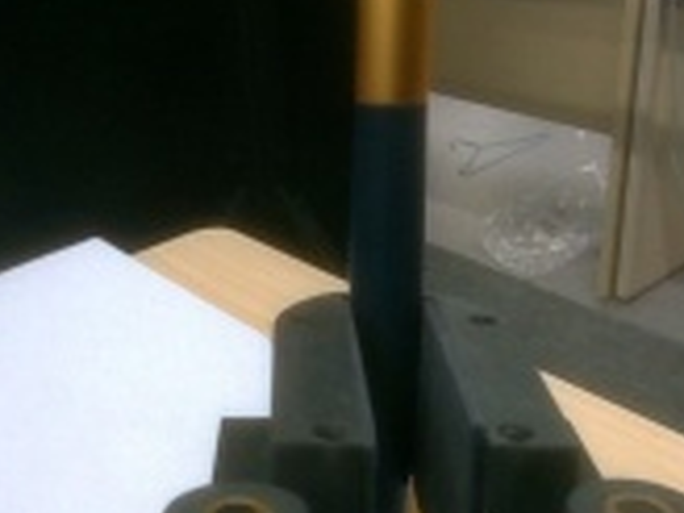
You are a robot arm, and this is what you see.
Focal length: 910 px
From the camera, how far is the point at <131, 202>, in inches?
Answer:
About 48.4 in
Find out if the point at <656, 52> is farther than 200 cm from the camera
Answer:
No
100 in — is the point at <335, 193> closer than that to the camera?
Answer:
Yes
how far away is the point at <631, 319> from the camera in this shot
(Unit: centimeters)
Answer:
About 170.4 cm
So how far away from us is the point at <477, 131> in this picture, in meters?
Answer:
About 2.598 m
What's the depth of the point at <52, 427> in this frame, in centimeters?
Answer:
About 42.6 cm
